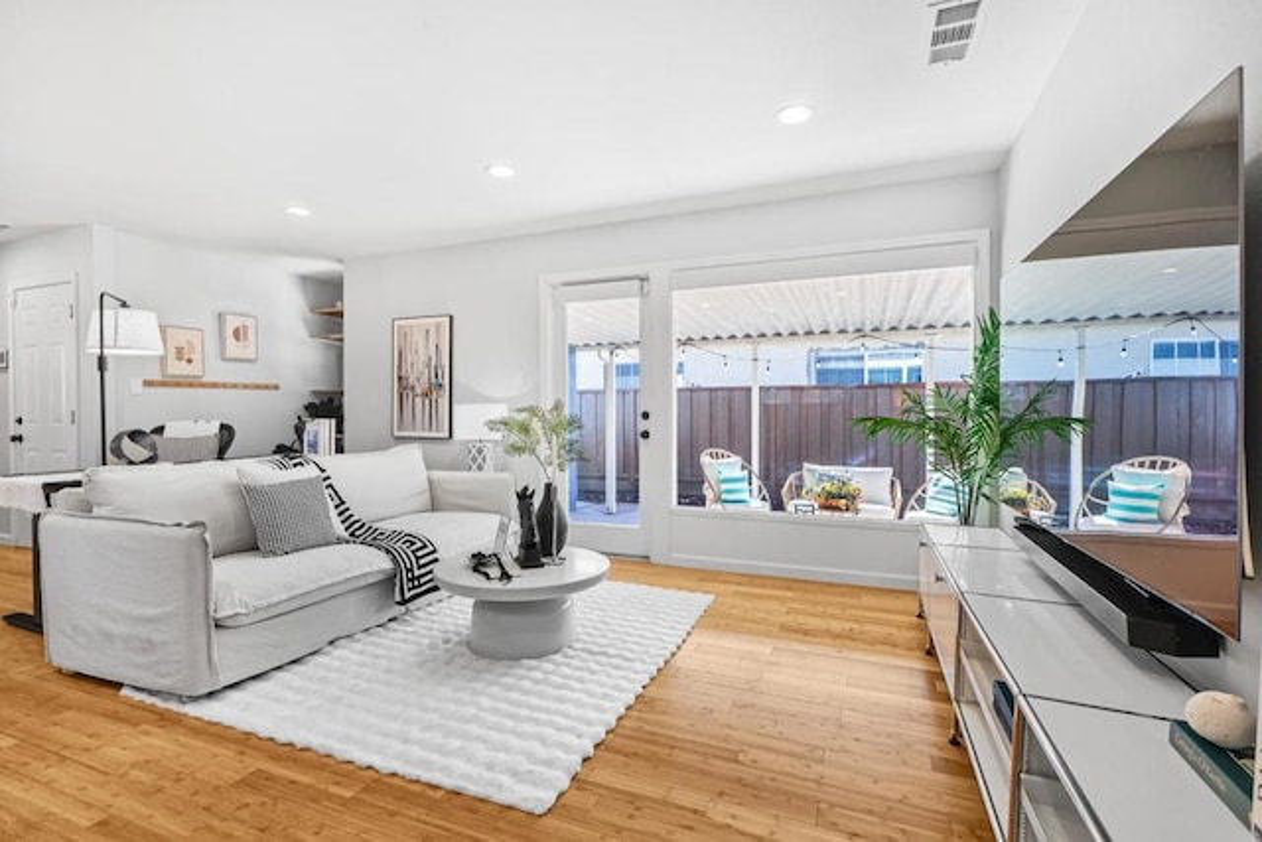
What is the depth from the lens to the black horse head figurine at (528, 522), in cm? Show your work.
Edge pixels: (520, 487), (531, 568)
Actual size parallel to the image plane ≈ 36.2 cm
Size in pixels = √((531 − 520)² + (568 − 487)²) = 82 px
Focal length ≈ 600 px
Distance from the camera = focal length × actual size ÷ size in pixels = 600 × 36.2 ÷ 82 = 264.9 cm
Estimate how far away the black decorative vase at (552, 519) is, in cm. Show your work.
Edge pixels: (546, 482), (557, 558)
Actual size parallel to the image plane ≈ 34.6 cm
Size in pixels = √((557 − 546)² + (558 − 482)²) = 77 px
Distance from the camera = focal length × actual size ÷ size in pixels = 600 × 34.6 ÷ 77 = 269.6 cm
